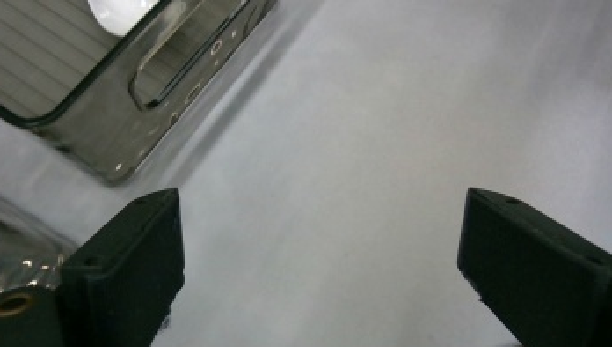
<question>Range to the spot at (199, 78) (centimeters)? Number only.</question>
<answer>19.1</answer>
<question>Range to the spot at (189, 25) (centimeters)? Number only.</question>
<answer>21.6</answer>
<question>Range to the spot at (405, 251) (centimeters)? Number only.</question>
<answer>19.6</answer>
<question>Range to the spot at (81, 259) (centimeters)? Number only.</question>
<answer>6.3</answer>
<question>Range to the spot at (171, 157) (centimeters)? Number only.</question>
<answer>19.3</answer>
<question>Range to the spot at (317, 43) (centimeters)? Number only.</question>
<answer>22.6</answer>
